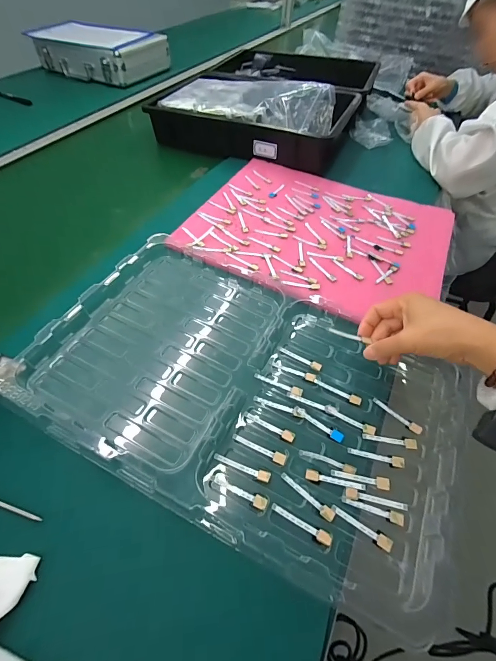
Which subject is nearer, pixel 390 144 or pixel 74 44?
pixel 390 144

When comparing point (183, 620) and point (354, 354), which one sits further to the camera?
point (354, 354)

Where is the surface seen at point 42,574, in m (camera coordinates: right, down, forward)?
(-0.172, 0.204, 0.283)

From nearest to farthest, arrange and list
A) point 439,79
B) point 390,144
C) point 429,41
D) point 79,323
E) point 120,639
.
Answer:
point 120,639
point 79,323
point 390,144
point 439,79
point 429,41

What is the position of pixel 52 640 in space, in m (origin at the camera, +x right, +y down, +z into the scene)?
(-0.149, 0.236, 0.258)

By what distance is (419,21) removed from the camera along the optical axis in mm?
1061

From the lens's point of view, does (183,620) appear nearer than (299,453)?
Yes

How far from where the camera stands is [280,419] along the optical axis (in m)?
0.38

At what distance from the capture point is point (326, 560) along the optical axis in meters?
0.30

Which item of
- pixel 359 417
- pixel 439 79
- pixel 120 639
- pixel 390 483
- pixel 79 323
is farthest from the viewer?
pixel 439 79

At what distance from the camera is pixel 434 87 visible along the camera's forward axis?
0.92 meters

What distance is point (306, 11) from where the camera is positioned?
6.501 ft

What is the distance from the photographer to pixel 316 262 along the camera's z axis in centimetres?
53.0

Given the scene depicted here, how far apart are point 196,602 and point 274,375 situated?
0.23 metres

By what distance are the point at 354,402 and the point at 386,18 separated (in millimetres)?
1307

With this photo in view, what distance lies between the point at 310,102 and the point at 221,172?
0.24 metres

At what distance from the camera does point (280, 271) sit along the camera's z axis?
512 millimetres

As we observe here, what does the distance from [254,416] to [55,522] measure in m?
0.21

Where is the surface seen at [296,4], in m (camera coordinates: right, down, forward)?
(0.267, -1.798, 1.868)

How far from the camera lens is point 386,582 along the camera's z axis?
29.6cm

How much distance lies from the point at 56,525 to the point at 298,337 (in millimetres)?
323

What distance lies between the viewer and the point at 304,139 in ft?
2.18

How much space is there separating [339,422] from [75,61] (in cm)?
122.5
